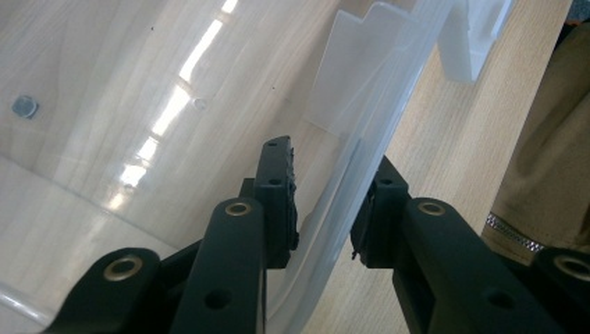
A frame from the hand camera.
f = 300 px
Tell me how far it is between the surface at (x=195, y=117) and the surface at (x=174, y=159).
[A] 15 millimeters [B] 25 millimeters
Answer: B
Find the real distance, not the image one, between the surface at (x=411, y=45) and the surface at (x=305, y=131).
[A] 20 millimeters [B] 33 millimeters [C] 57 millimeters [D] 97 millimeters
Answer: D
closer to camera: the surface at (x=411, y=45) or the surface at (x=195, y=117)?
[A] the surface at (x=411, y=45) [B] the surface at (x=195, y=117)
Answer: A
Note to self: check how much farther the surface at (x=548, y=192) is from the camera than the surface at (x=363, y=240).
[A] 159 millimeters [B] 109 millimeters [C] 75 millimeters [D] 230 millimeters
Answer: B
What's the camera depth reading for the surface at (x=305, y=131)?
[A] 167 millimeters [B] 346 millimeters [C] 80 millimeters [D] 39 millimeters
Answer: A
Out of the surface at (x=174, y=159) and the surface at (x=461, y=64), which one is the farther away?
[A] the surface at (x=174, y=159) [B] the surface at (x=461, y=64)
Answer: A
